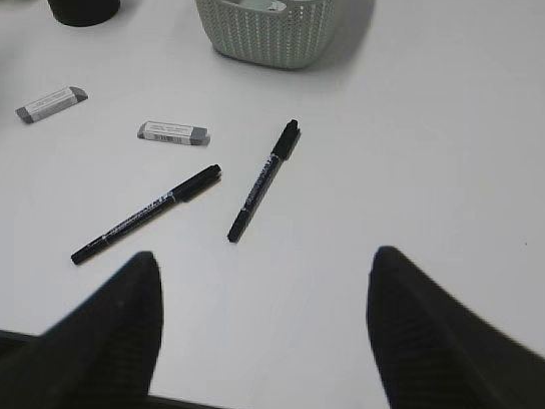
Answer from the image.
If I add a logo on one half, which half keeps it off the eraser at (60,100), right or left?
right
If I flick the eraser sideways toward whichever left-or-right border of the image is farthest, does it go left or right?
right
